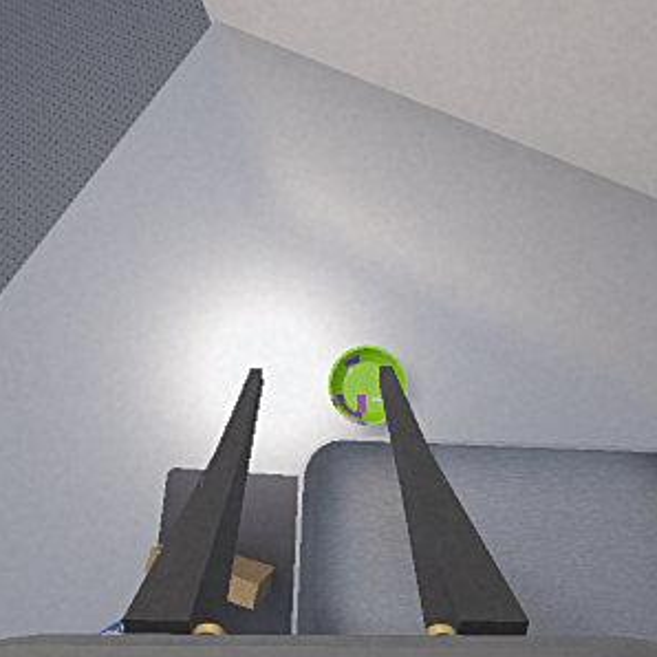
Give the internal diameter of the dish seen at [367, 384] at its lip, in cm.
7
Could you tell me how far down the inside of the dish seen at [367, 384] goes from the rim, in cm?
2
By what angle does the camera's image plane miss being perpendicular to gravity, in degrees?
16
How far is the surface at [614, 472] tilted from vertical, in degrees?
90
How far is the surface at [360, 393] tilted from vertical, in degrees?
89
